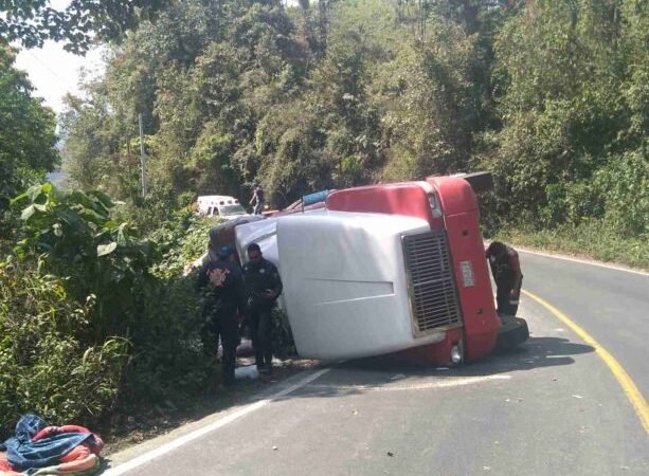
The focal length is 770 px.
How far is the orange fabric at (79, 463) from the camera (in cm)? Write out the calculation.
Edge pixels: (59, 473), (98, 459)
True size: about 30.2 cm
Size in pixels = sqrt((98 - 59)^2 + (473 - 459)^2) = 41 px
Distance from the camera = focal length * true size / size in pixels = 770 * 30.2 / 41 = 567.2 cm
